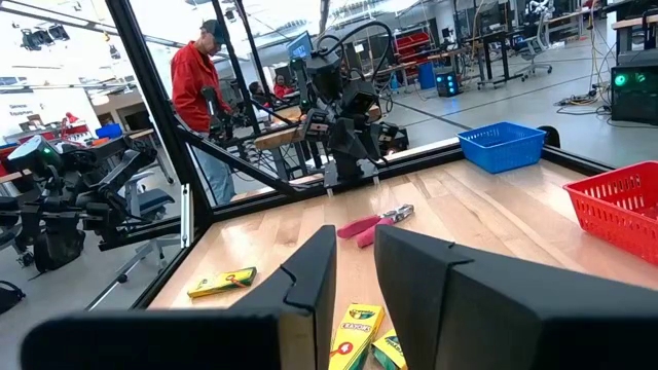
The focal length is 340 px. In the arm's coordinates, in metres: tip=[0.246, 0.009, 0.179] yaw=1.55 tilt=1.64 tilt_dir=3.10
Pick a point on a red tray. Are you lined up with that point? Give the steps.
Red tray: at (613, 211)
Spot straight below the gripper: below the image
Error right in the image ≈ 0.258 m
Error up in the image ≈ 0.229 m
Image right, in the arm's axes = (cos(yaw), sin(yaw)) = (cos(1.55), sin(1.55)) = (0.021, 1.000)
Image up, in the arm's axes = (-sin(yaw), cos(yaw)) = (-1.000, 0.021)
Move = error right × image right + error up × image up = 0.258 × (0.021, 1.000) + 0.229 × (-1.000, 0.021) = (-0.224, 0.263) m
Goal = tip + move = (0.246, 0.009) + (-0.224, 0.263) = (0.022, 0.272) m
Length of the move = √((-0.224)² + 0.263²) = 0.345 m
Lined up (within 0.02 m)? 0.345 ≥ 0.02, so no
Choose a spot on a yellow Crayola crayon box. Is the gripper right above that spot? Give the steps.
Yellow Crayola crayon box: at (236, 279)
Spot straight below the gripper: below the image
Error right in the image ≈ -0.201 m
Error up in the image ≈ 0.332 m
Image right, in the arm's axes = (cos(yaw), sin(yaw)) = (cos(1.55), sin(1.55)) = (0.021, 1.000)
Image up, in the arm's axes = (-sin(yaw), cos(yaw)) = (-1.000, 0.021)
Move = error right × image right + error up × image up = -0.201 × (0.021, 1.000) + 0.332 × (-1.000, 0.021) = (-0.336, -0.194) m
Goal = tip + move = (0.246, 0.009) + (-0.336, -0.194) = (-0.090, -0.185) m
Length of the move = √((-0.336)² + (-0.194)²) = 0.388 m
Lined up (within 0.02 m)? 0.388 ≥ 0.02, so no
